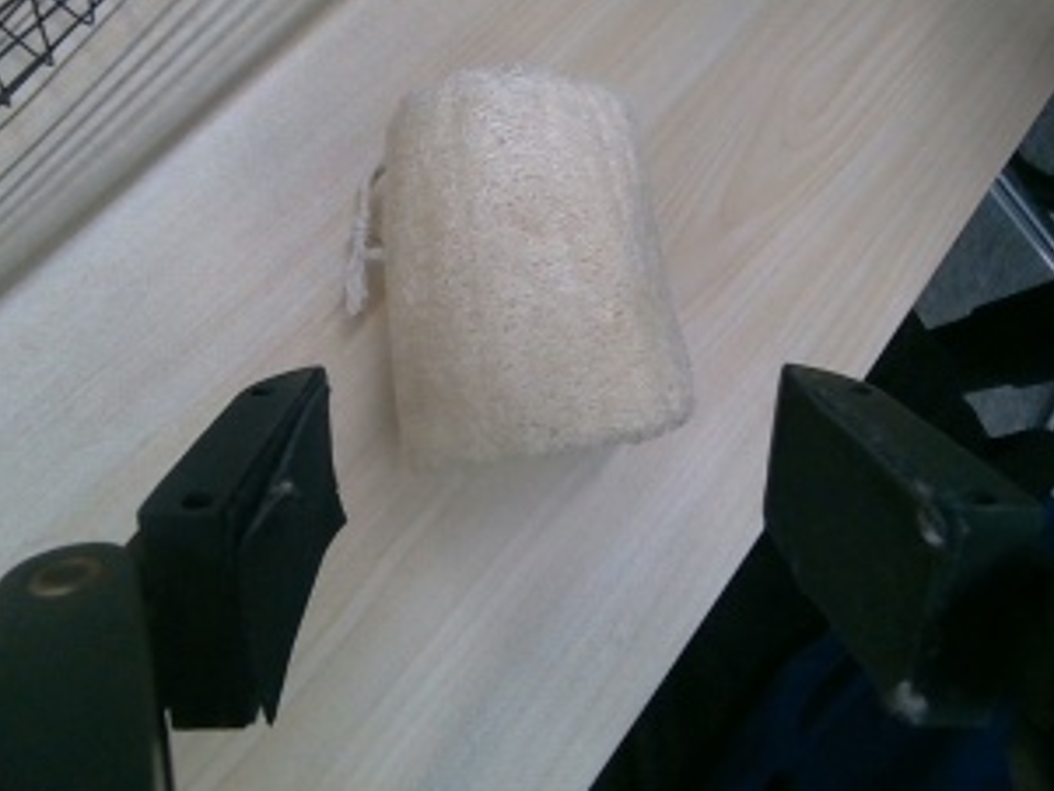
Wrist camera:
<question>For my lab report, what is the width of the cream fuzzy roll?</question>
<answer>roughly 2.2 inches</answer>
